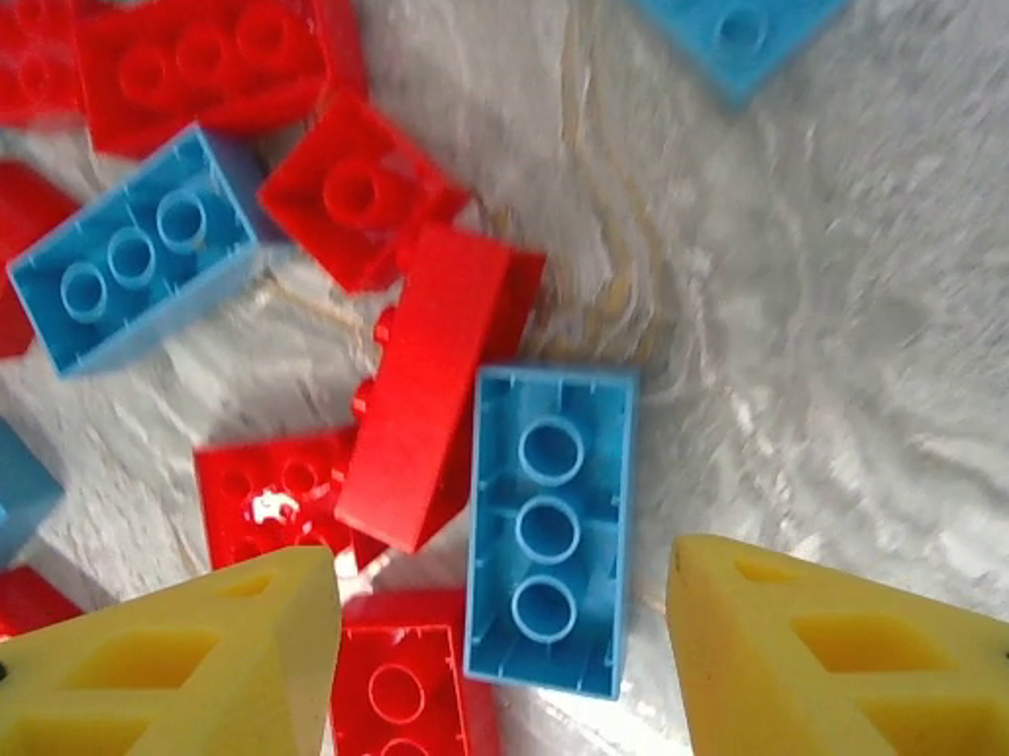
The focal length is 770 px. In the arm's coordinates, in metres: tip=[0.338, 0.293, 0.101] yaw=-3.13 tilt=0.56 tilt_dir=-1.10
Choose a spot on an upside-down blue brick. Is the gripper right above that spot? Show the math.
Upside-down blue brick: pixel (546, 525)
Where the gripper would land: (583, 477)
Gap right in the picture ≈ -0.008 m
Gap up in the picture ≈ -0.010 m
Picture right, in the arm's axes = (cos(yaw), sin(yaw)) = (cos(-3.13), sin(-3.13)) = (-1.000, -0.012)
Picture up, in the arm's axes = (-sin(yaw), cos(yaw)) = (0.012, -1.000)
Move = gap right · picture right + gap up · picture up = -0.008 · (-1.000, -0.012) + (-0.010) · (0.012, -1.000) = (0.008, 0.010) m
Target = tip + move = (0.338, 0.293) + (0.008, 0.010) = (0.346, 0.303) m
Length of the move = √(0.008² + 0.010²) = 0.013 m
Lined up (within 0.02 m)? 0.013 < 0.02, so yes
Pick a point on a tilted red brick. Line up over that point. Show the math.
Tilted red brick: pixel (428, 383)
Where the gripper would land: (583, 477)
Gap right in the picture ≈ -0.028 m
Gap up in the picture ≈ 0.019 m
Picture right, in the arm's axes = (cos(yaw), sin(yaw)) = (cos(-3.13), sin(-3.13)) = (-1.000, -0.012)
Picture up, in the arm's axes = (-sin(yaw), cos(yaw)) = (0.012, -1.000)
Move = gap right · picture right + gap up · picture up = -0.028 · (-1.000, -0.012) + 0.019 · (0.012, -1.000) = (0.028, -0.019) m
Target = tip + move = (0.338, 0.293) + (0.028, -0.019) = (0.366, 0.274) m
Length of the move = √(0.028² + (-0.019)²) = 0.034 m
Lined up to begin with (within 0.02 m)? 0.034 ≥ 0.02, so no
